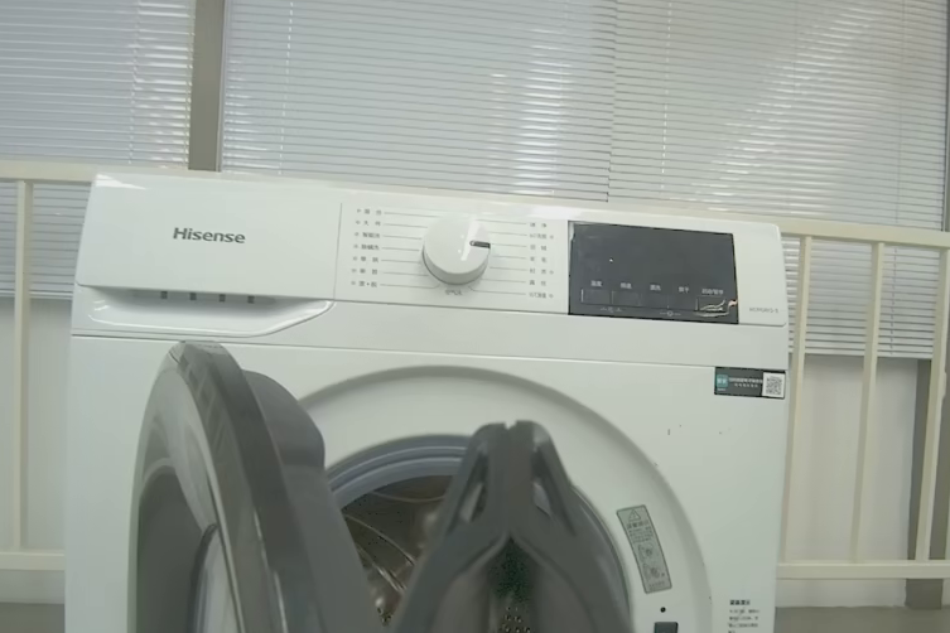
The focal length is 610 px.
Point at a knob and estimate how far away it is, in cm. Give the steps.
Pixel: (454, 238)
Endpoints: (456, 216), (456, 284)
Span in pixels = 284 − 216 = 68 px
Actual span ≈ 5.4 cm
Distance = focal length × actual span ÷ span in pixels = 610 × 5.4 ÷ 68 = 48.4 cm
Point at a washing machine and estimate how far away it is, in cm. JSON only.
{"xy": [321, 324], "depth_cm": 47.4}
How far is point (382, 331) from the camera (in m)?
0.48
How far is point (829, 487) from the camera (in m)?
1.48
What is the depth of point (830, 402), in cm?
145.9
